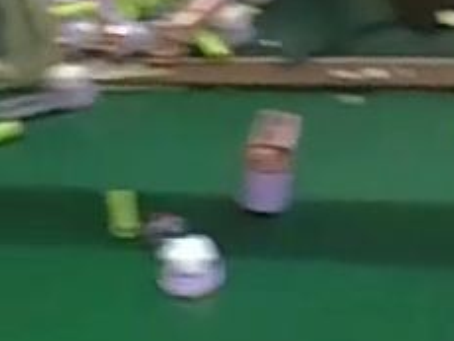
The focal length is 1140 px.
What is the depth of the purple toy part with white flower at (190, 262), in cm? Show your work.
Edges: (158, 266), (225, 266)
True size ≈ 4.8 cm
Apparent size = 225 − 158 = 67 px
Depth = focal length × true size / apparent size = 1140 × 4.8 / 67 = 81.7 cm
